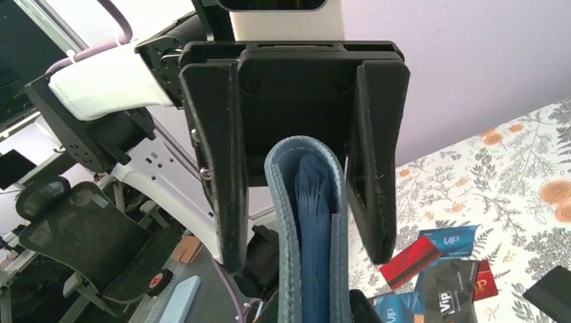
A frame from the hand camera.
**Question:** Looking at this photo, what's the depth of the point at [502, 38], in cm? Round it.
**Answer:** 57cm

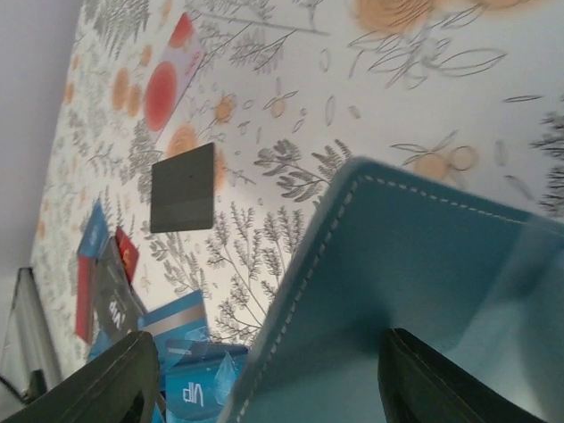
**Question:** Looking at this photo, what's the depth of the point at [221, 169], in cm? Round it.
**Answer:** 23cm

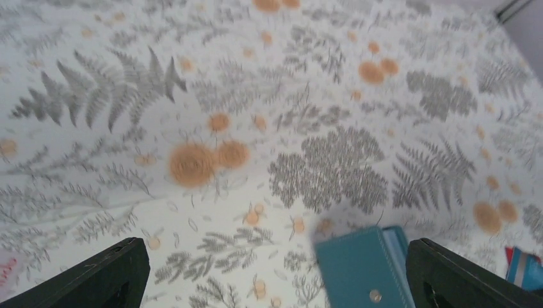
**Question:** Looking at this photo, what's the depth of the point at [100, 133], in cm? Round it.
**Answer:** 26cm

